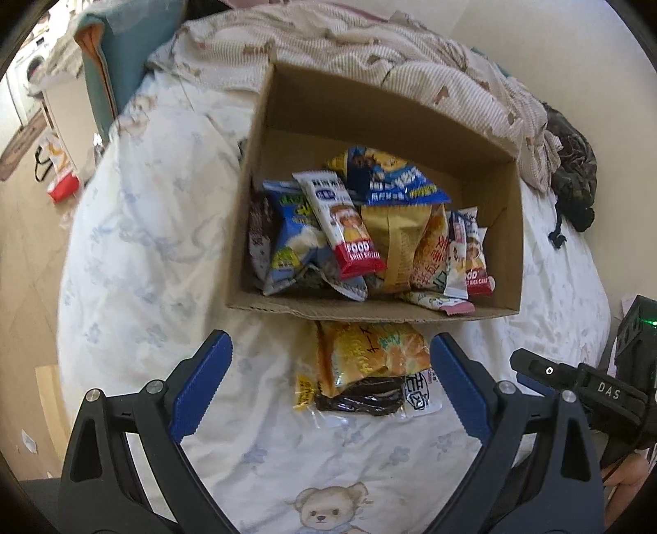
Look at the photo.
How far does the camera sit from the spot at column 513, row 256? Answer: 23.0 cm, roughly.
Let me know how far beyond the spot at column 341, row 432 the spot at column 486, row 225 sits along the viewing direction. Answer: The gap is 8.1 cm.
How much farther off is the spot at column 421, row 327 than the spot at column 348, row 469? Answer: 8.8 cm farther.
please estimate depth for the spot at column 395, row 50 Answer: Approximately 40.8 cm.
